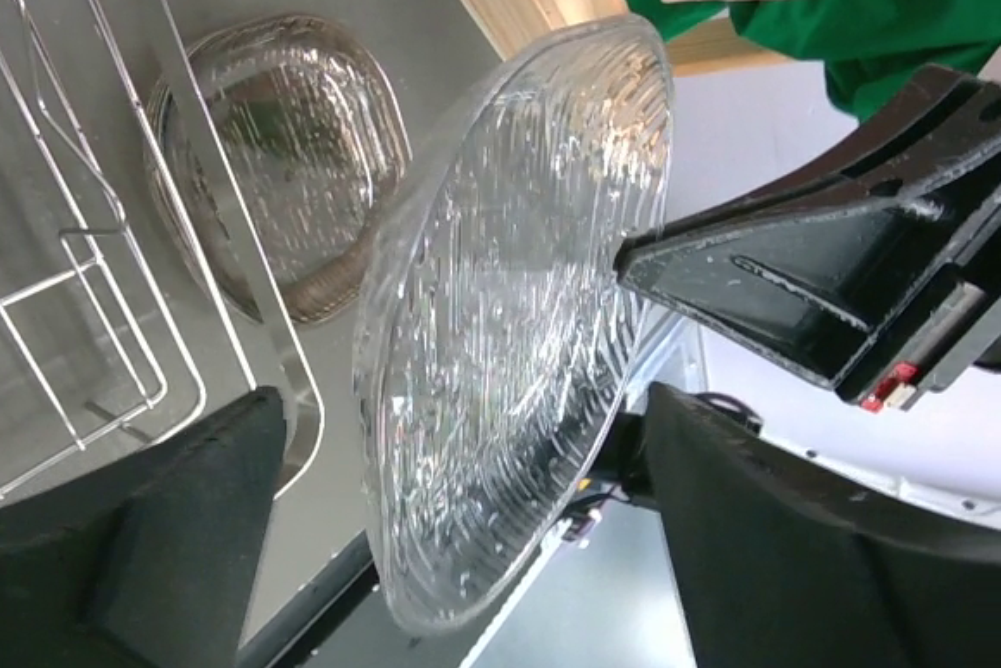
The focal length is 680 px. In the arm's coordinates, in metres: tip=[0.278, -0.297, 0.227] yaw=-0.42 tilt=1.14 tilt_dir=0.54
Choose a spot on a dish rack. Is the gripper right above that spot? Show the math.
Dish rack: at (44, 356)
Spot straight below the gripper: (452, 399)
Offset right in the image ≈ -0.014 m
Offset up in the image ≈ 0.000 m
Image right, in the arm's axes = (cos(yaw), sin(yaw)) = (cos(-0.42), sin(-0.42)) = (0.913, -0.408)
Image up, in the arm's axes = (-sin(yaw), cos(yaw)) = (0.408, 0.913)
Move = offset right × image right + offset up × image up = -0.014 × (0.913, -0.408) + 0.000 × (0.408, 0.913) = (-0.013, 0.006) m
Target = tip + move = (0.278, -0.297) + (-0.013, 0.006) = (0.265, -0.291) m
Distance to move = √((-0.013)² + 0.006²) = 0.014 m
Lined up (within 0.02 m)? 0.014 < 0.02, so yes
